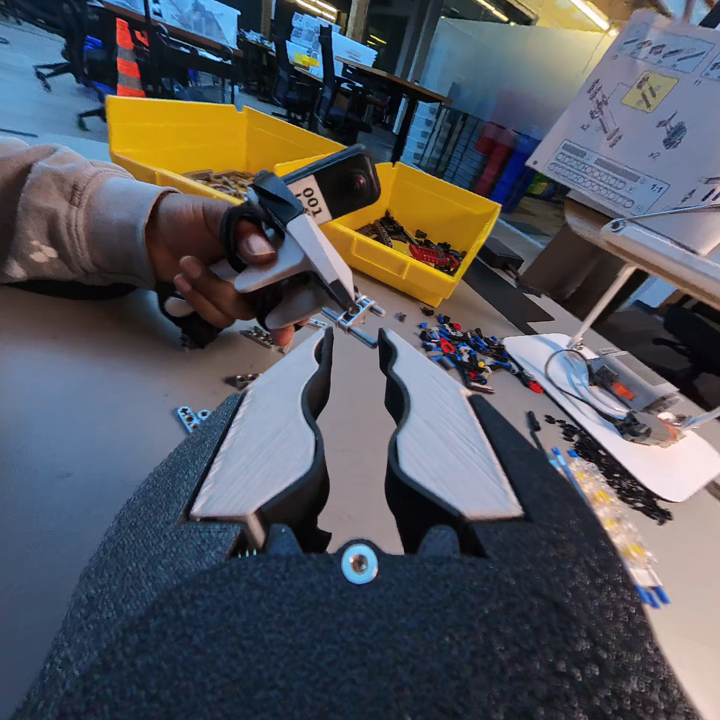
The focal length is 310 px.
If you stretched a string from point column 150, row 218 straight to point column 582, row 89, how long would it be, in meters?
0.399
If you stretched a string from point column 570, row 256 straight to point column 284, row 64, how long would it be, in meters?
3.757
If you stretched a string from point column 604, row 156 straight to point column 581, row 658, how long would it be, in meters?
0.392
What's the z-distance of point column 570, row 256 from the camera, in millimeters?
2170
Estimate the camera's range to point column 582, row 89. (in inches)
11.8
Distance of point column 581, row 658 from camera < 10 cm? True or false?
True.
